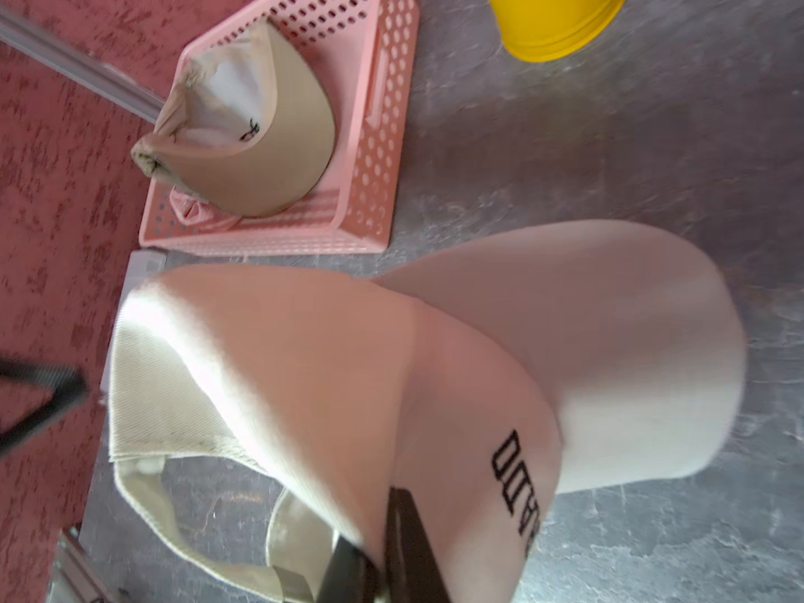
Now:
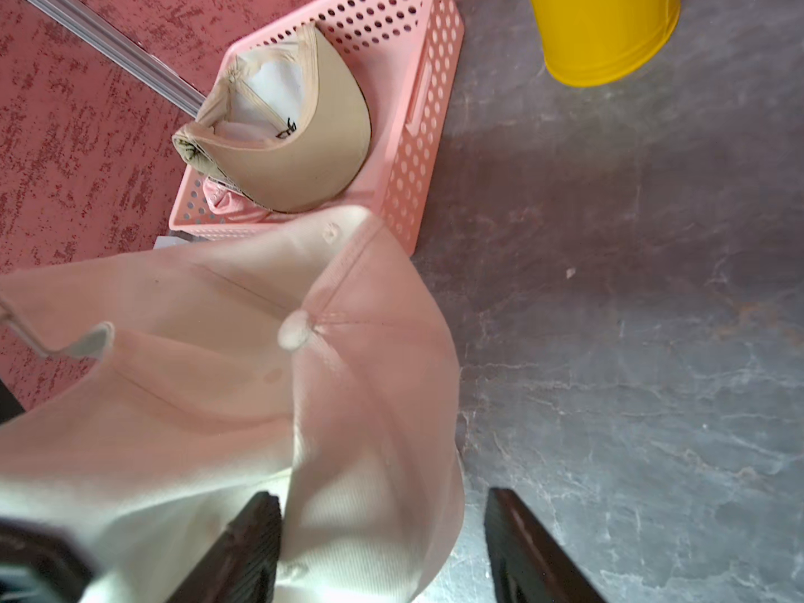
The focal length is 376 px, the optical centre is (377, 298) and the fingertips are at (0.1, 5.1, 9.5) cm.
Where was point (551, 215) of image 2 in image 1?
[520, 196]
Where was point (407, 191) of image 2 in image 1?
[373, 185]
